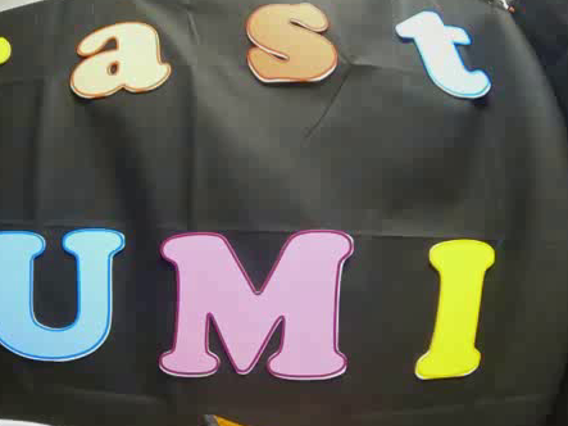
Distance of the surface at x=392, y=309 from the lens? Report lengths in cm. No need to be exact. Answer: It's 82 cm away.
Compute the depth of the surface at x=94, y=300 in camera coordinates. Report lengths in cm. No need to be exact. Answer: The camera is 77 cm from the surface at x=94, y=300.
How far away from the viewer does the surface at x=13, y=327 sit? Report lengths in cm. No need to be exact. Answer: 73 cm.
